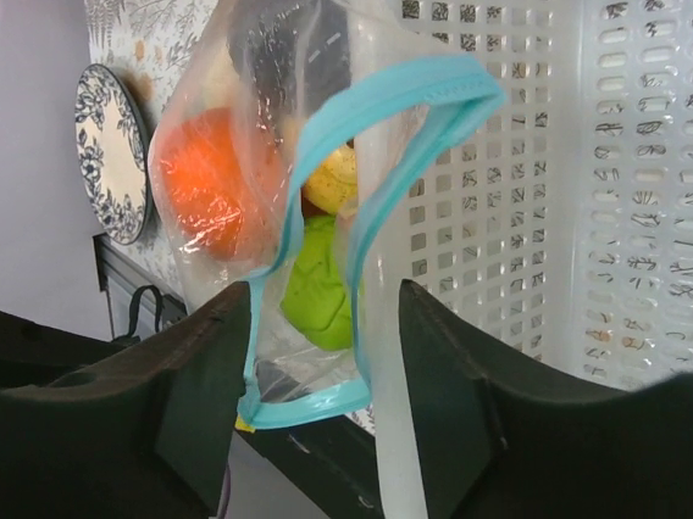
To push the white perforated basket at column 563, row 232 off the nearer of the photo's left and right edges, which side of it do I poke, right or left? left
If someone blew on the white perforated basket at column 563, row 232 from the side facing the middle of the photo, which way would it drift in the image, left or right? right
